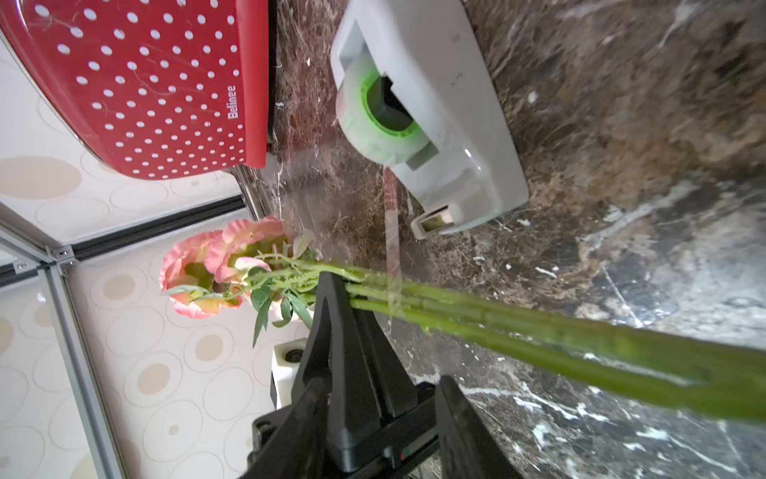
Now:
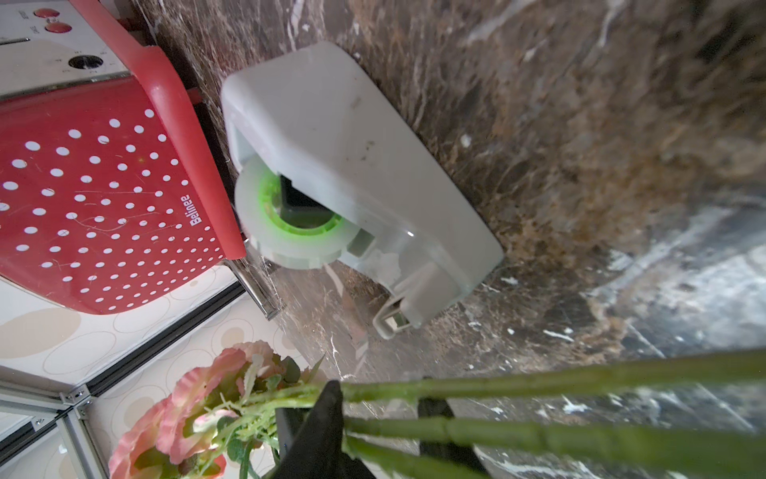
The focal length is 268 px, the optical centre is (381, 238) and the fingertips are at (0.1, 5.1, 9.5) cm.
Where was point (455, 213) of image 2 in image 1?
[504, 153]
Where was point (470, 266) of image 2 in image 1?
[505, 195]
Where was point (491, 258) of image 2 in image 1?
[519, 196]
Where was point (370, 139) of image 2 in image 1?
[461, 71]
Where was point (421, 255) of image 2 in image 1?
[470, 177]
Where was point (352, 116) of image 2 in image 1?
[452, 47]
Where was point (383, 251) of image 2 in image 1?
[440, 165]
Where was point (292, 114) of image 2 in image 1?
[411, 27]
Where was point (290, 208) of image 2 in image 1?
[384, 106]
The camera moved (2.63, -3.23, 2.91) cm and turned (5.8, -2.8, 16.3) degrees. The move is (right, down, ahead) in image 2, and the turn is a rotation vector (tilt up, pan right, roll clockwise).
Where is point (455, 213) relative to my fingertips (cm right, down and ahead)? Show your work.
In image 1: (504, 153)
Lens distortion: small
Corrected for the turn = (504, 153) rotated by (-5.8, 2.8, -16.3) degrees = (491, 148)
Parallax in y = 148 − 213 = -65 px
Pixels from centre = 148 − 238 = -90 px
Depth = (focal length × move down − pixels from centre × move ahead) ÷ parallax = (268 × (-3.23) − (-90) × 2.91) ÷ (-65) = (-865.64 − (-261.9)) ÷ (-65) = -603.74 ÷ (-65) = 9.3 cm
Right of the camera = (x − centre x) × depth ÷ focal length = (455 − 381) × 9.3 ÷ 268 = 2.6 cm
Down from the camera = (y − centre y) × depth ÷ focal length = (213 − 238) × 9.3 ÷ 268 = -0.9 cm
Offset = (right, down, depth) − fingertips = (2.6, -0.9, 9.3) − (0.1, 5.1, 9.5) = (2.5, -6.0, -0.2) cm
Between the fingers? no
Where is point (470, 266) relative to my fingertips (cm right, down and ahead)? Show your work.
In image 1: (505, 195)
Lens distortion: small
Corrected for the turn = (505, 195) rotated by (-5.8, 2.8, -16.3) degrees = (505, 187)
Parallax in y = 187 − 266 = -79 px
Pixels from centre = 187 − 238 = -51 px
Depth = (focal length × move down − pixels from centre × move ahead) ÷ parallax = (268 × (-3.23) − (-51) × 2.91) ÷ (-79) = (-865.64 − (-148.41)) ÷ (-79) = -717.23 ÷ (-79) = 9.1 cm
Right of the camera = (x − centre x) × depth ÷ focal length = (470 − 381) × 9.1 ÷ 268 = 3.0 cm
Down from the camera = (y − centre y) × depth ÷ focal length = (266 − 238) × 9.1 ÷ 268 = 1.0 cm
Offset = (right, down, depth) − fingertips = (3.0, 1.0, 9.1) − (0.1, 5.1, 9.5) = (2.9, -4.1, -0.4) cm
Between the fingers? no
